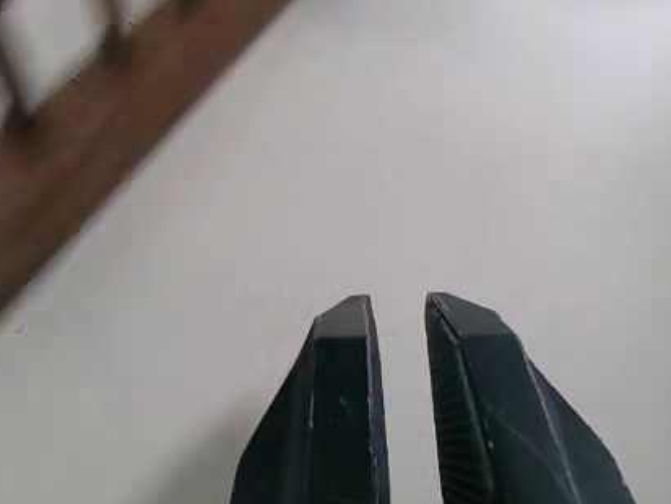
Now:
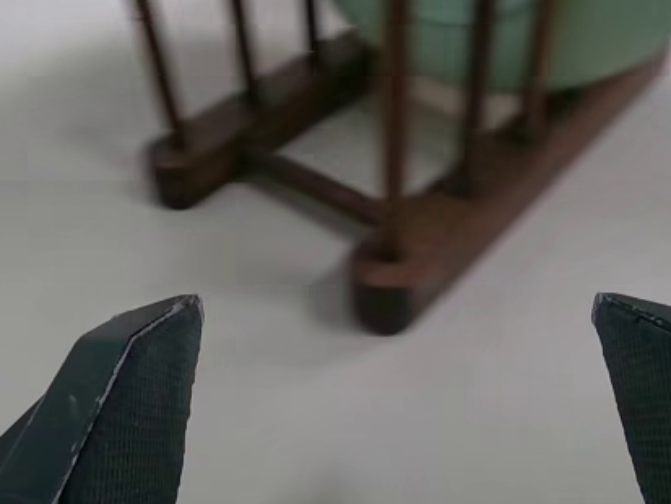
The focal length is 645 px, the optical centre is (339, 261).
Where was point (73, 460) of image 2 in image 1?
on the gripper
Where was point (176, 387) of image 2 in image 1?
on the gripper
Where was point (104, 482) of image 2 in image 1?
on the gripper
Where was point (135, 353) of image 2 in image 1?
on the gripper
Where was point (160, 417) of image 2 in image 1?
on the gripper
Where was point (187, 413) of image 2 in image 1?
on the gripper
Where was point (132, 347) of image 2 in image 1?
on the gripper
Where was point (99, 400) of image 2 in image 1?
on the gripper
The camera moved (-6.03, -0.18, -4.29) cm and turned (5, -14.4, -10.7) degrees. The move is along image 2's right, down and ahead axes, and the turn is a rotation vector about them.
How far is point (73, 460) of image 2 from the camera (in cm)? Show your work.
In image 1: it moves with the camera, so can't triangulate
Depth by eye ≈ 6.0 cm
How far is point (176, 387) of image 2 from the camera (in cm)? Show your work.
In image 1: it moves with the camera, so can't triangulate
Depth by eye ≈ 9.1 cm
